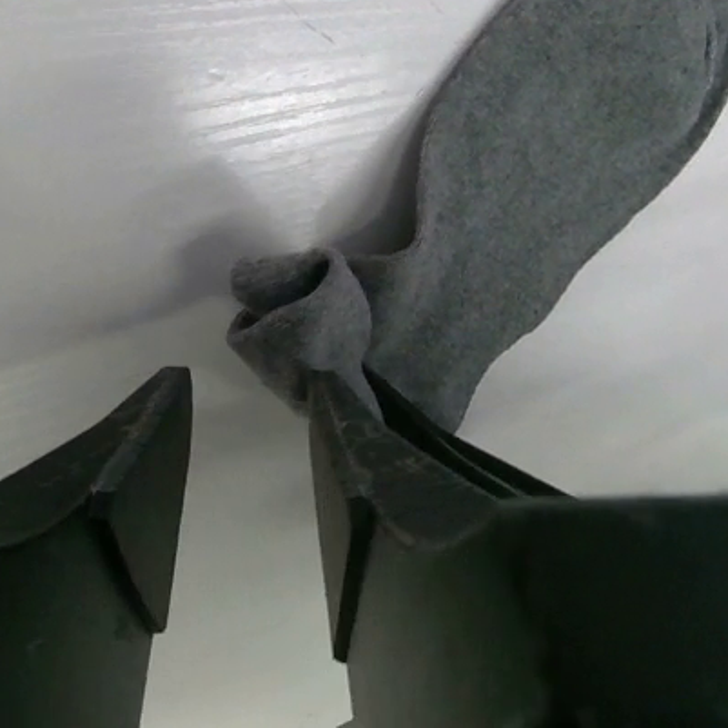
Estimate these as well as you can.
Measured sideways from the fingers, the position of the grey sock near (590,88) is 9.0 centimeters right.
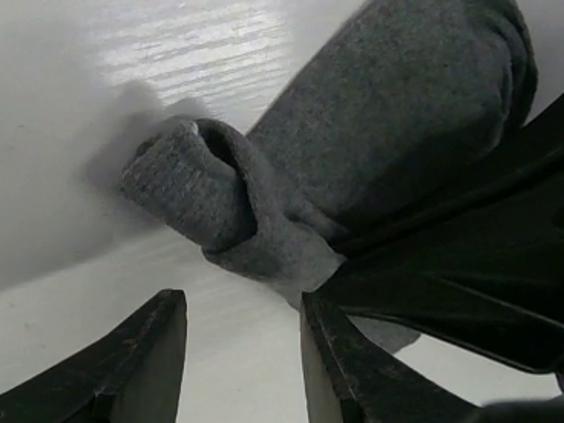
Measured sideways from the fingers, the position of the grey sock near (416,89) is 5.3 centimeters right.
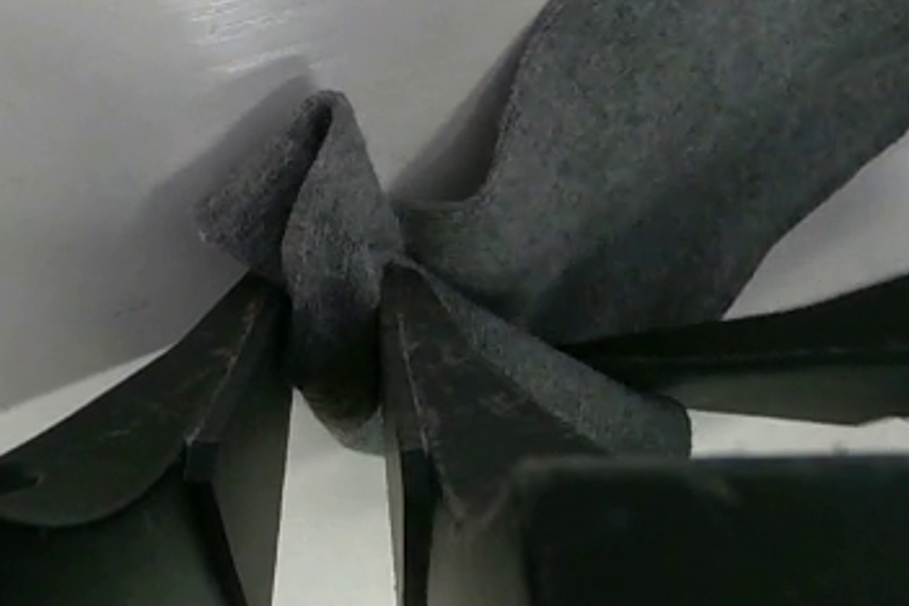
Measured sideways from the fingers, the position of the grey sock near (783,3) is 7.3 centimeters right.
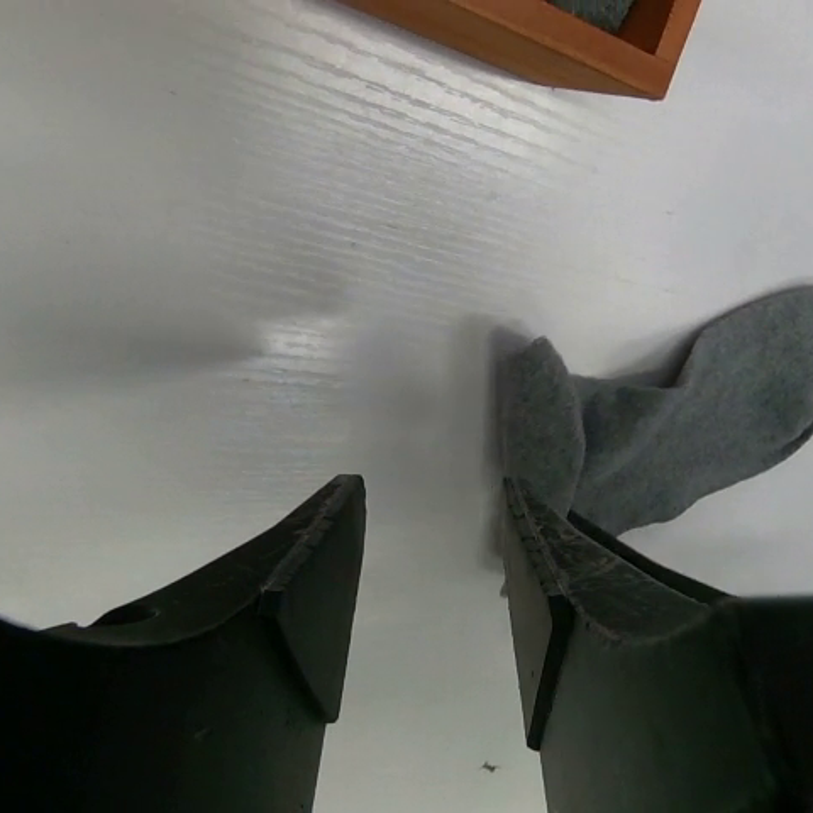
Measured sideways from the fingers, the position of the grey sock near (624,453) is 6.8 centimeters right.
